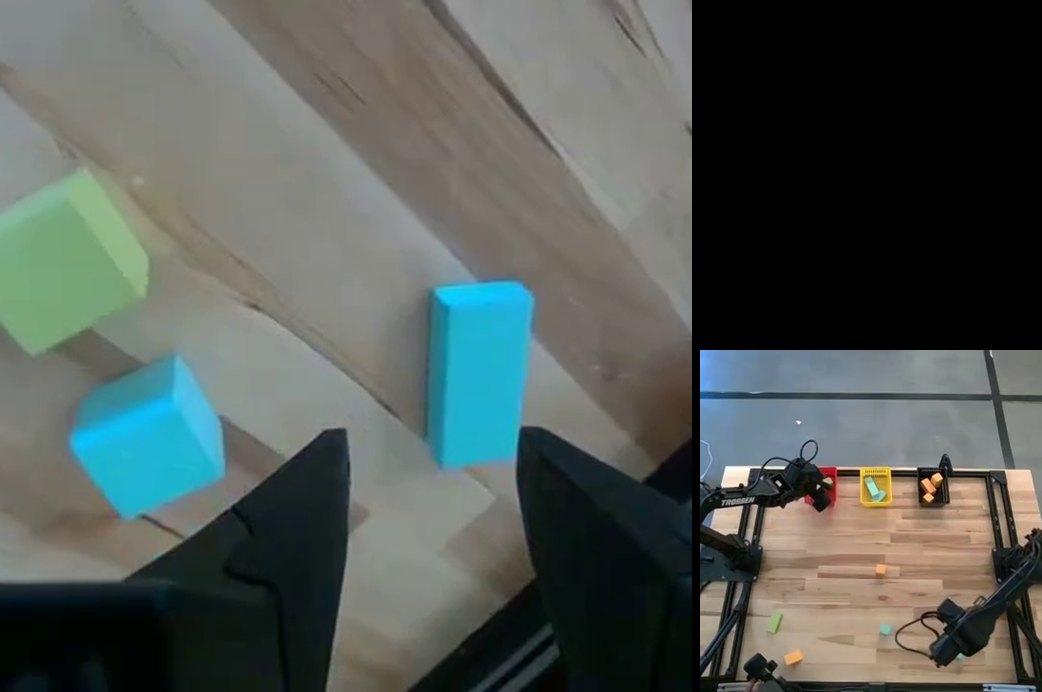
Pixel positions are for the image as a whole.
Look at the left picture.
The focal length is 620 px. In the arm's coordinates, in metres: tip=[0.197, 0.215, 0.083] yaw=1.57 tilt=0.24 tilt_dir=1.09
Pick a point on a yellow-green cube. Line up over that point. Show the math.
Yellow-green cube: at (48, 260)
Going straight down, the gripper lands at: (351, 272)
Error right in the image ≈ -0.074 m
Error up in the image ≈ 0.021 m
Image right, in the arm's axes = (cos(yaw), sin(yaw)) = (cos(1.57), sin(1.57)) = (0.001, 1.000)
Image up, in the arm's axes = (-sin(yaw), cos(yaw)) = (-1.000, 0.001)
Move = error right × image right + error up × image up = -0.074 × (0.001, 1.000) + 0.021 × (-1.000, 0.001) = (-0.021, -0.074) m
Target = tip + move = (0.197, 0.215) + (-0.021, -0.074) = (0.176, 0.141) m
Length of the move = √((-0.021)² + (-0.074)²) = 0.077 m
Already lined up (within 0.02 m)? 0.077 ≥ 0.02, so no
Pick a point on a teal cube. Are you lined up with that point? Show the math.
Teal cube: at (148, 437)
Going straight down, the gripper lands at: (351, 272)
Error right in the image ≈ -0.061 m
Error up in the image ≈ -0.029 m
Image right, in the arm's axes = (cos(yaw), sin(yaw)) = (cos(1.57), sin(1.57)) = (0.001, 1.000)
Image up, in the arm's axes = (-sin(yaw), cos(yaw)) = (-1.000, 0.001)
Move = error right × image right + error up × image up = -0.061 × (0.001, 1.000) + (-0.029) × (-1.000, 0.001) = (0.029, -0.061) m
Target = tip + move = (0.197, 0.215) + (0.029, -0.061) = (0.226, 0.154) m
Length of the move = √(0.029² + (-0.061)²) = 0.068 m
Lined up (within 0.02 m)? 0.068 ≥ 0.02, so no
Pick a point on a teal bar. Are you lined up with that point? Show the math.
Teal bar: at (479, 371)
Going straight down, the gripper lands at: (351, 272)
Error right in the image ≈ 0.038 m
Error up in the image ≈ -0.030 m
Image right, in the arm's axes = (cos(yaw), sin(yaw)) = (cos(1.57), sin(1.57)) = (0.001, 1.000)
Image up, in the arm's axes = (-sin(yaw), cos(yaw)) = (-1.000, 0.001)
Move = error right × image right + error up × image up = 0.038 × (0.001, 1.000) + (-0.030) × (-1.000, 0.001) = (0.030, 0.038) m
Target = tip + move = (0.197, 0.215) + (0.030, 0.038) = (0.227, 0.253) m
Length of the move = √(0.030² + 0.038²) = 0.048 m
Lined up (within 0.02 m)? 0.048 ≥ 0.02, so no
